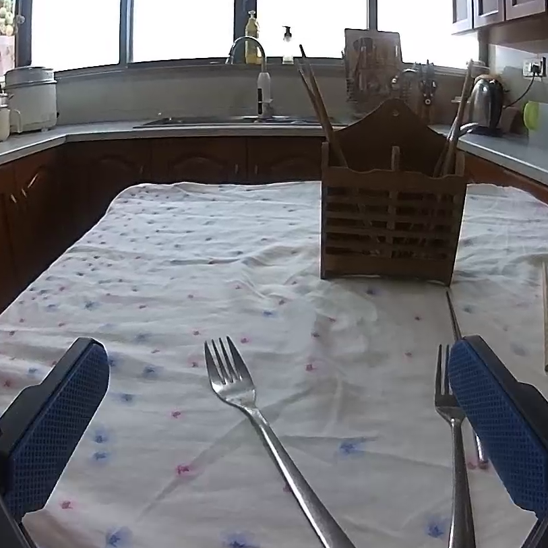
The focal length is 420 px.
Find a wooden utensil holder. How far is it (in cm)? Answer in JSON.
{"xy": [386, 223], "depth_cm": 40.6}
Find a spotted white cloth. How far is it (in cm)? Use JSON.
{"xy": [169, 524], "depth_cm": 15.7}
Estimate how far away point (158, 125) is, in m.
1.680
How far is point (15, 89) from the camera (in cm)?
150.8
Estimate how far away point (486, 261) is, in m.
0.459
